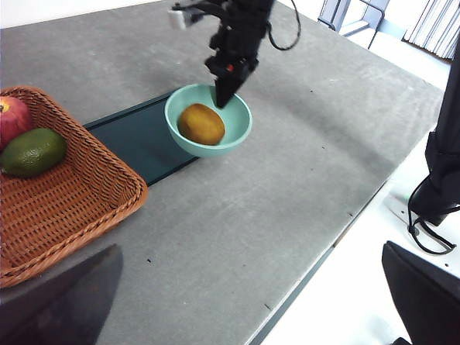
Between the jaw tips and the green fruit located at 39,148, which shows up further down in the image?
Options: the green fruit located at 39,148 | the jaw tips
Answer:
the jaw tips
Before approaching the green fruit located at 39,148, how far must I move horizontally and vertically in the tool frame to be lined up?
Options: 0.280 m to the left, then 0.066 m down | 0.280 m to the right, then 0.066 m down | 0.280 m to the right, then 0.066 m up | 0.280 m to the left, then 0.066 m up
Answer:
0.280 m to the left, then 0.066 m down
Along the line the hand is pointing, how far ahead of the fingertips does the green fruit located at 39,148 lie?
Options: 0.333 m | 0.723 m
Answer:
0.333 m
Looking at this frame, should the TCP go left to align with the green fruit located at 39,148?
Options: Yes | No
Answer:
Yes
